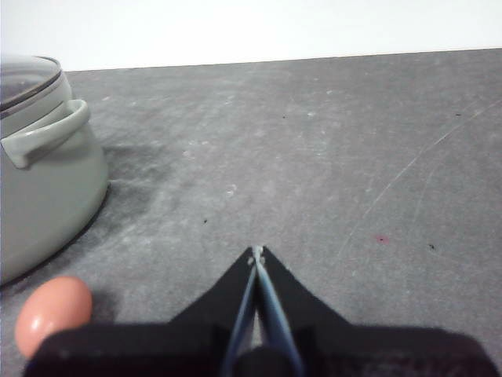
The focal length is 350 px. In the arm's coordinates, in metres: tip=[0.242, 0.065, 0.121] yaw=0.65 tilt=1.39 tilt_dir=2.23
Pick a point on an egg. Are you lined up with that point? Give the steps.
Egg: at (53, 314)
Spot straight below the gripper: below the image
Offset right in the image ≈ -0.135 m
Offset up in the image ≈ 0.049 m
Image right, in the arm's axes = (cos(yaw), sin(yaw)) = (cos(0.65), sin(0.65)) = (0.796, 0.605)
Image up, in the arm's axes = (-sin(yaw), cos(yaw)) = (-0.605, 0.796)
Move = offset right × image right + offset up × image up = -0.135 × (0.796, 0.605) + 0.049 × (-0.605, 0.796) = (-0.137, -0.043) m
Goal = tip + move = (0.242, 0.065) + (-0.137, -0.043) = (0.105, 0.022) m
Distance to move = √((-0.137)² + (-0.043)²) = 0.144 m
Lined up (within 0.02 m)? 0.144 ≥ 0.02, so no
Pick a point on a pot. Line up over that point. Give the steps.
Pot: at (47, 196)
Spot straight below the gripper: below the image
Offset right in the image ≈ -0.169 m
Offset up in the image ≈ 0.136 m
Image right, in the arm's axes = (cos(yaw), sin(yaw)) = (cos(0.65), sin(0.65)) = (0.796, 0.605)
Image up, in the arm's axes = (-sin(yaw), cos(yaw)) = (-0.605, 0.796)
Move = offset right × image right + offset up × image up = -0.169 × (0.796, 0.605) + 0.136 × (-0.605, 0.796) = (-0.217, 0.006) m
Goal = tip + move = (0.242, 0.065) + (-0.217, 0.006) = (0.025, 0.071) m
Distance to move = √((-0.217)² + 0.006²) = 0.217 m
Lined up to begin with (within 0.02 m)? 0.217 ≥ 0.02, so no
